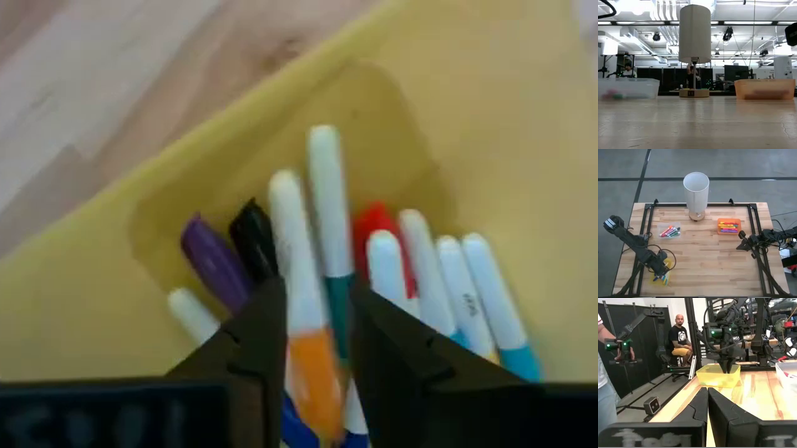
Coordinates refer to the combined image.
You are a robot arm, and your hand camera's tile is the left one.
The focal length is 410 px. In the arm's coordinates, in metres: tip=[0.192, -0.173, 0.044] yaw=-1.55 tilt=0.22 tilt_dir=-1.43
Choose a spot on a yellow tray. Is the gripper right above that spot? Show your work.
Yellow tray: pixel (504, 137)
Going straight down, the gripper lands at: (300, 265)
Error right in the picture ≈ 0.079 m
Error up in the picture ≈ 0.037 m
Picture right, in the arm's axes = (cos(yaw), sin(yaw)) = (cos(-1.55), sin(-1.55)) = (0.021, -1.000)
Picture up, in the arm's axes = (-sin(yaw), cos(yaw)) = (1.000, 0.021)
Move = error right × picture right + error up × picture up = 0.079 × (0.021, -1.000) + 0.037 × (1.000, 0.021) = (0.039, -0.078) m
Target = tip + move = (0.192, -0.173) + (0.039, -0.078) = (0.231, -0.251) m
Length of the move = √(0.039² + (-0.078)²) = 0.087 m
Lined up (within 0.02 m)? 0.087 ≥ 0.02, so no
